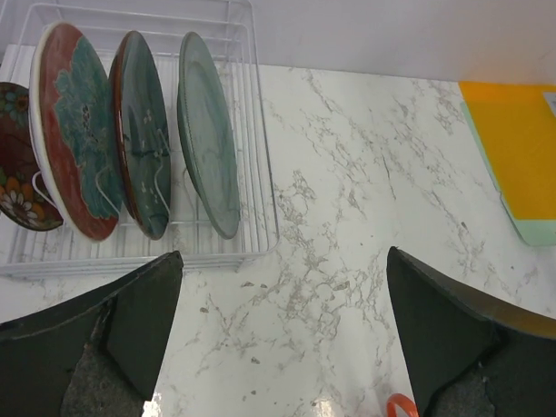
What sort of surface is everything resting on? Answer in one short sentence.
Everything is on a white surface with a grey-veined marble pattern.
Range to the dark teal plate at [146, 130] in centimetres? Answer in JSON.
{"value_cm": 40.4}
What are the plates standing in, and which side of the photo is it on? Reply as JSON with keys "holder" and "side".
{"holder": "white dish rack", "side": "left"}
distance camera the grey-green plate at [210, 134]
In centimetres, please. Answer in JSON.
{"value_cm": 37.9}
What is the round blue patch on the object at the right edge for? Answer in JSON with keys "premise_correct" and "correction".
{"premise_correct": false, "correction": "There is no round blue patch on it; the object at the right edge has a flat orange-yellow area with straight sides and a pale green border."}
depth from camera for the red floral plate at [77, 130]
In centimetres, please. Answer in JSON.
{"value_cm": 37.7}
